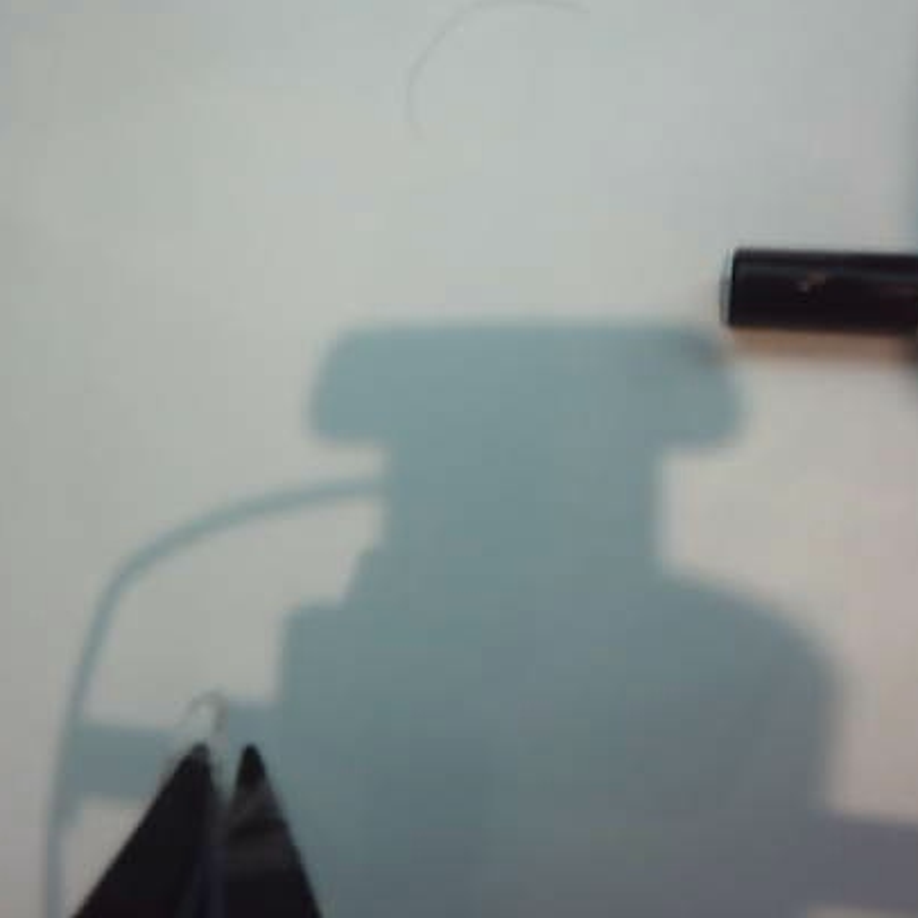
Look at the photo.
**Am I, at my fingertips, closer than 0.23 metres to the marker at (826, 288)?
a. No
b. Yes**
b.

